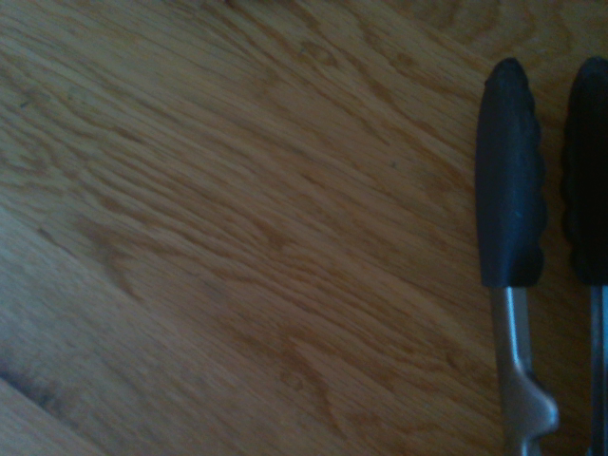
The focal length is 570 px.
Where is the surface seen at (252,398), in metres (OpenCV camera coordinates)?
(-0.020, 0.065, 0.214)

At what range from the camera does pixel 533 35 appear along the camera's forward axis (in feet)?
0.748

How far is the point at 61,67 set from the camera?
9.10 inches

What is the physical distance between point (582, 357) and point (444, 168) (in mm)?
85

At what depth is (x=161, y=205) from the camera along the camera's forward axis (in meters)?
0.223

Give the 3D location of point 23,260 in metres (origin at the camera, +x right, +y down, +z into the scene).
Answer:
(-0.107, 0.014, 0.221)

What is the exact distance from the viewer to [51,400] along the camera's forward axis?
21.6 cm

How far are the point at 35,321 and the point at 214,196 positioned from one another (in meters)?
0.082

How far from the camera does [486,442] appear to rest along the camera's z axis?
0.681 ft

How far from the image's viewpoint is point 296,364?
215 mm

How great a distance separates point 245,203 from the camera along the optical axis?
222 mm

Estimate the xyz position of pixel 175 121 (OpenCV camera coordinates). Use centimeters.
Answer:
(-5.1, -4.0, 22.7)

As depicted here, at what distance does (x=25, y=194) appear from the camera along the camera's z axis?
22.4cm

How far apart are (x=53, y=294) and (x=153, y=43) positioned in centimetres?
10.6

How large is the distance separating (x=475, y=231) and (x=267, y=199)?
80mm

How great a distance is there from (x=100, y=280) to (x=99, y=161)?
0.153ft

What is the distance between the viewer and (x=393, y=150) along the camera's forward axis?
224 mm

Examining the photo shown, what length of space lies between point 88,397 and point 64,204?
7.3cm
